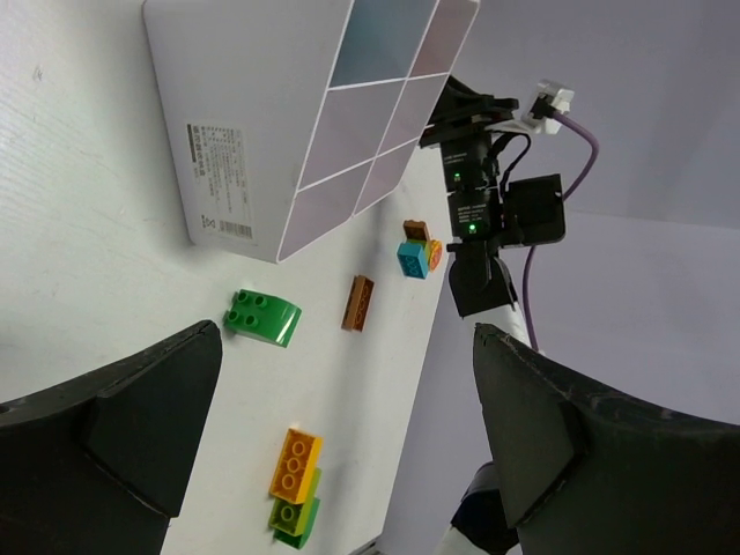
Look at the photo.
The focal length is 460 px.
Operator: left or right: which way does the green lego located at (260, 317) go to reach the blue lego located at (412, 257)?
Robot: right
Operator: Suppose the green lego located at (260, 317) doesn't move. Would the brown lego located at (361, 291) have to travel farther from the camera or closer to the camera to reach it?
Robot: closer
Operator: Given a 1.6 cm finger opening, is the green lego located at (260, 317) too wide?
Robot: yes
Operator: In this wrist-camera image, is the blue lego located at (412, 257) closer to the camera than the green lego located at (260, 317) or farther from it?
Robot: farther
